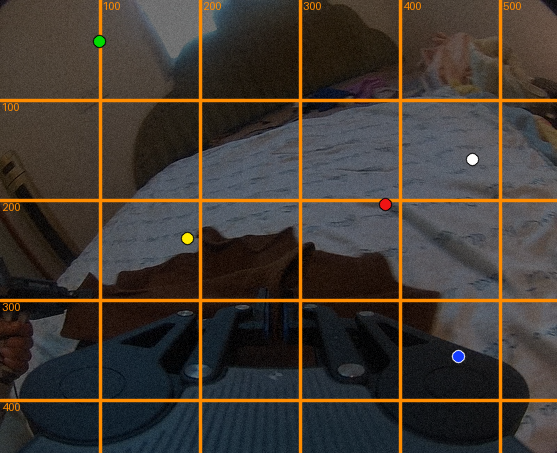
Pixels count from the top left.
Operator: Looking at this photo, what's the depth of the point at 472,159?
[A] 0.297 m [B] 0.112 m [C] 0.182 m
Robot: A
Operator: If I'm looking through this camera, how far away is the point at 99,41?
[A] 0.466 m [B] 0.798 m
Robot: B
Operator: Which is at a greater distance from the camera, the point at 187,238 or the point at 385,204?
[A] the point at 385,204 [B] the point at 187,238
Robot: B
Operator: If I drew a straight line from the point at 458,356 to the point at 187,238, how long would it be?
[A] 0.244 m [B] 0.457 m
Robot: B
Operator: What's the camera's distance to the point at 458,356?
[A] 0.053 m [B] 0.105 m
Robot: A
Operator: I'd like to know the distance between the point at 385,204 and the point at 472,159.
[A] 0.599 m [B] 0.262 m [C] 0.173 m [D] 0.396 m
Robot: C
